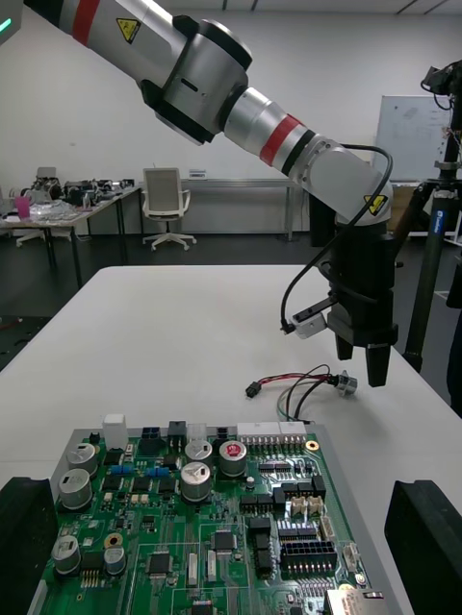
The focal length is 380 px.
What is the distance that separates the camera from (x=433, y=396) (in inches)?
22.90

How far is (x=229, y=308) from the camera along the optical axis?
2.975 feet

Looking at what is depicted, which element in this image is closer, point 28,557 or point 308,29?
point 28,557

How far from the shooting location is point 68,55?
438.4cm

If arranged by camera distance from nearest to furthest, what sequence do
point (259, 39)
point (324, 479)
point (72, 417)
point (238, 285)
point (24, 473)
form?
1. point (324, 479)
2. point (24, 473)
3. point (72, 417)
4. point (238, 285)
5. point (259, 39)

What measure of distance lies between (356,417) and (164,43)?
54.4cm

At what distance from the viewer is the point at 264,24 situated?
4.469 m

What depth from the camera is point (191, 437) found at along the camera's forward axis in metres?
0.266

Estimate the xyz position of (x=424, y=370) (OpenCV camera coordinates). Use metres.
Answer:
(1.153, 0.359, 2.177)

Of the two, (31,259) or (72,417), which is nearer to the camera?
(72,417)

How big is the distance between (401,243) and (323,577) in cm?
114.5

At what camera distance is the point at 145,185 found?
420.1 cm

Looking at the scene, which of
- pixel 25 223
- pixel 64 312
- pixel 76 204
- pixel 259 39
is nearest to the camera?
pixel 64 312

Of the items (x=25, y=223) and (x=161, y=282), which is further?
(x=25, y=223)

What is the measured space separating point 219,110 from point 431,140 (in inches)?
189.45

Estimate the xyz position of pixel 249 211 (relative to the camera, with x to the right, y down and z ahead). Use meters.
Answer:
(0.320, -1.287, 5.030)

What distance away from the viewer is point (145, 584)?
184 millimetres

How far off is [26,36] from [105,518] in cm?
567.7

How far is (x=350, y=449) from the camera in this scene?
47.1 cm

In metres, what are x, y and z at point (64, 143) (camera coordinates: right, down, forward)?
(-1.985, -2.042, 4.635)

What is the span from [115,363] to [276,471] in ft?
1.552

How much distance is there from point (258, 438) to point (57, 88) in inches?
212.78

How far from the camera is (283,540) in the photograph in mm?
204
